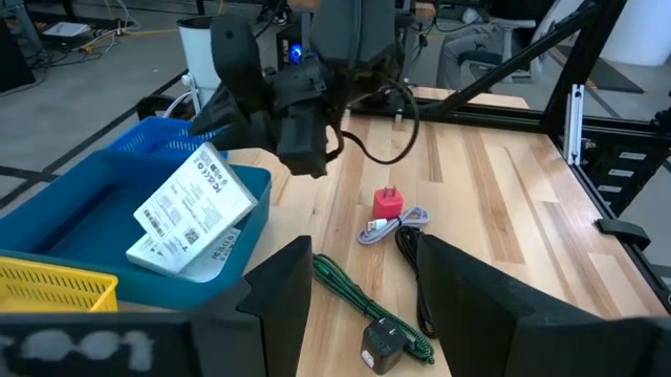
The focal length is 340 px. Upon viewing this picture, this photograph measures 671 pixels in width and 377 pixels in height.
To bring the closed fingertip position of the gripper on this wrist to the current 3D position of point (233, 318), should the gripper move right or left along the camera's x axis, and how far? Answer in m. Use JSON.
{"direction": "left", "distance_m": 0.028}

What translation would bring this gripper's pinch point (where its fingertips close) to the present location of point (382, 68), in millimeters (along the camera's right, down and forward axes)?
(29, -129, 191)

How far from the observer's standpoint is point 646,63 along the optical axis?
3677 mm

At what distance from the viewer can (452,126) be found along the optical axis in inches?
27.63

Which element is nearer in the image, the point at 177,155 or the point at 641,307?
the point at 641,307

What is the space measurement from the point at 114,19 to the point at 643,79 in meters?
5.90

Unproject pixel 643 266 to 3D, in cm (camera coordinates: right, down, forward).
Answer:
(38.9, 9.5, 42.8)

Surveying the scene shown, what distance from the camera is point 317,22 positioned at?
0.808 ft

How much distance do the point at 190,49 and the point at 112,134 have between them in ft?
6.71

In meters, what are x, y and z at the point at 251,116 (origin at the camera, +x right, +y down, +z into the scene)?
(-0.090, -0.078, 0.354)

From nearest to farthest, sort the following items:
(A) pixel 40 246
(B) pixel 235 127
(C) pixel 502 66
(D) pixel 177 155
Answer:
1. (B) pixel 235 127
2. (A) pixel 40 246
3. (D) pixel 177 155
4. (C) pixel 502 66

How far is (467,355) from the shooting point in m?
0.08

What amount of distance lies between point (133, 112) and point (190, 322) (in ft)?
9.28

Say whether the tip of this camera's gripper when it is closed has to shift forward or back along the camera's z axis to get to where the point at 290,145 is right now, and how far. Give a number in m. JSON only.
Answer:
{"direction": "forward", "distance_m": 0.198}

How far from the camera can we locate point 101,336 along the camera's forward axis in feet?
0.12

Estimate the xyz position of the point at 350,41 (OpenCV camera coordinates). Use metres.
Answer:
(0.009, -0.109, 0.244)

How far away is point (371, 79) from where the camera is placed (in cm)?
31.3

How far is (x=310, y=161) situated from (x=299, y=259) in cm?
23.0

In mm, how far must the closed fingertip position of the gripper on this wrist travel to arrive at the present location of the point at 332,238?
339

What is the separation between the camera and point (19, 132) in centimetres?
212.8

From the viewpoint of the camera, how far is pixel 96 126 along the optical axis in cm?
223.7

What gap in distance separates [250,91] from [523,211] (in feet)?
1.41

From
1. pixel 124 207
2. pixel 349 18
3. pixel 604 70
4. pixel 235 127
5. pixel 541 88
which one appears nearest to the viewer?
pixel 349 18

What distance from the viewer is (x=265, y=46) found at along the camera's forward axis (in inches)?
140.41

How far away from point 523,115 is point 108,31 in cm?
436.7

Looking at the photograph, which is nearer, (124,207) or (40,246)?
(40,246)

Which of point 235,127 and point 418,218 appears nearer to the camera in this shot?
point 235,127
